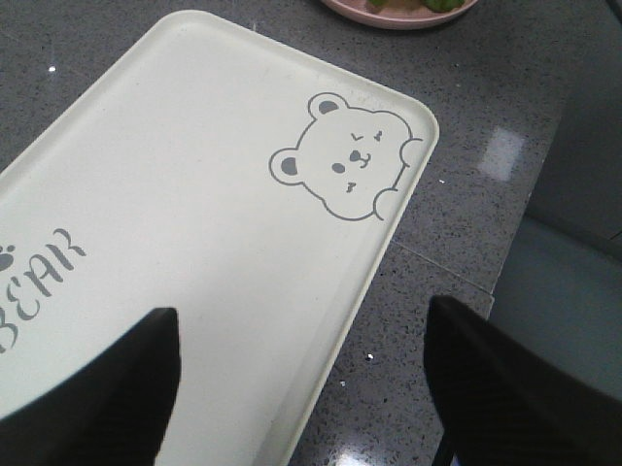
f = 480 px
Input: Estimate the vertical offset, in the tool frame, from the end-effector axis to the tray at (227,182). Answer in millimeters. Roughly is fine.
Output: 41 down
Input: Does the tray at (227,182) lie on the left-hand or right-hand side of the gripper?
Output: left
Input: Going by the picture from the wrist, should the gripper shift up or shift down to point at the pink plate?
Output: up
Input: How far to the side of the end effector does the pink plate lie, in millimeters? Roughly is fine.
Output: 97 right
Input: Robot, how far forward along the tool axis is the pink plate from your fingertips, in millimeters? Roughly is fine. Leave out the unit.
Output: 395
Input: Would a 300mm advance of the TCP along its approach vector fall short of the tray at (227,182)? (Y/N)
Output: N
